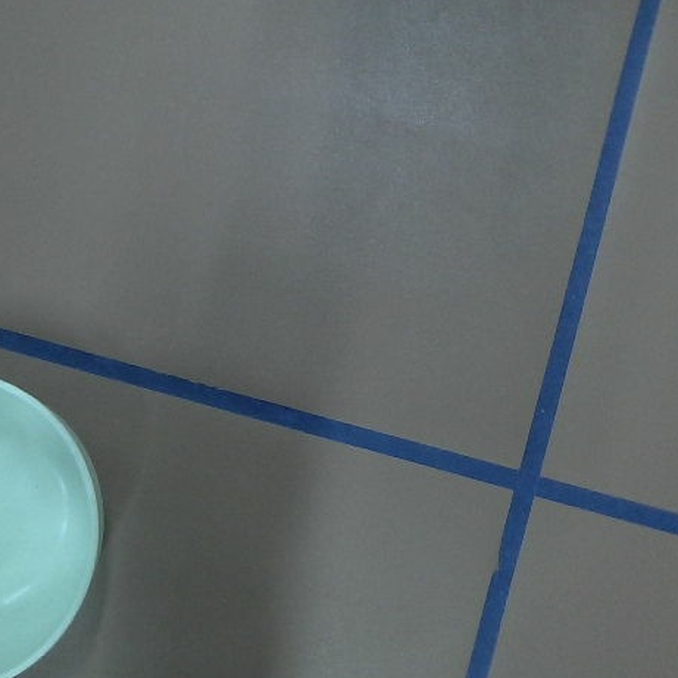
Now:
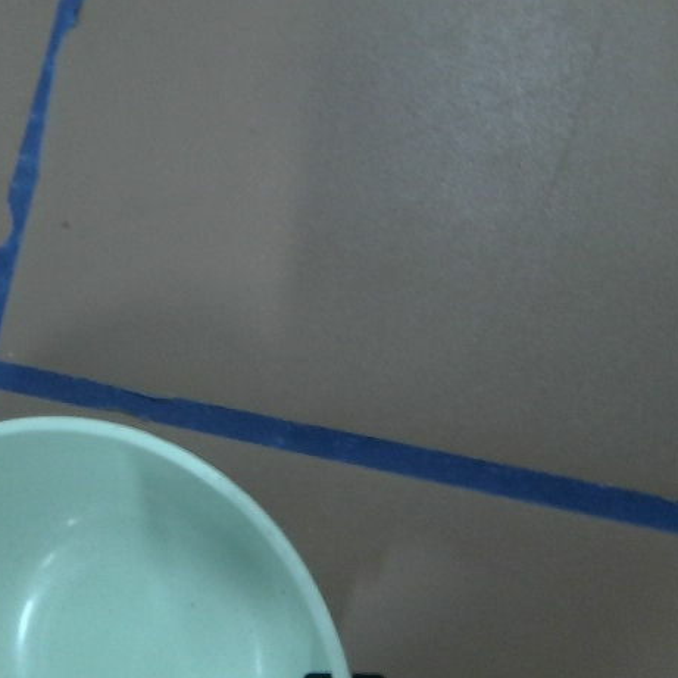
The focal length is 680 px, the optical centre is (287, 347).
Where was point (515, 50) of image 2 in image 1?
[143, 94]
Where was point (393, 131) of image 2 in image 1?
[61, 140]
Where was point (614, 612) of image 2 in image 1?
[155, 446]
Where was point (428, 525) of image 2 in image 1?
[55, 391]
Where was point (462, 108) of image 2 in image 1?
[106, 129]
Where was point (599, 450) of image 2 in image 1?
[160, 352]
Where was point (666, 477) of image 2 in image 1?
[195, 369]
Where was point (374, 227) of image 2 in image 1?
[43, 202]
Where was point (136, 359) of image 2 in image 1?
out of view
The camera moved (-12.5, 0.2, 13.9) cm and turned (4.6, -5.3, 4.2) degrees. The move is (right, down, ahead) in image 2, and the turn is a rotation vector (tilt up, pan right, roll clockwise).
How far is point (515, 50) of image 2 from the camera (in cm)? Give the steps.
Match in image 1: (143, 94)
Lens distortion: small
Corrected for the turn = (143, 94) rotated by (-4.6, 5.3, -4.2) degrees = (195, 166)
Disparity in x = 195 − 515 = -320 px
Pixels from centre = 195 − 287 = -92 px
Depth = (focal length × move right − pixels from centre × move ahead) / disparity = (680 × (-12.5) − (-92) × 13.9) / (-320) = (-8500 − (-1278.8)) / (-320) = -7221.2 / (-320) = 22.6 cm
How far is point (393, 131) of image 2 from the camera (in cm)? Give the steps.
Match in image 1: (61, 140)
Lens distortion: small
Corrected for the turn = (61, 140) rotated by (-4.6, 5.3, -4.2) degrees = (121, 217)
Disparity in x = 121 − 393 = -272 px
Pixels from centre = 121 − 287 = -166 px
Depth = (focal length × move right − pixels from centre × move ahead) / disparity = (680 × (-12.5) − (-166) × 13.9) / (-272) = (-8500 − (-2307.4)) / (-272) = -6192.6 / (-272) = 22.8 cm
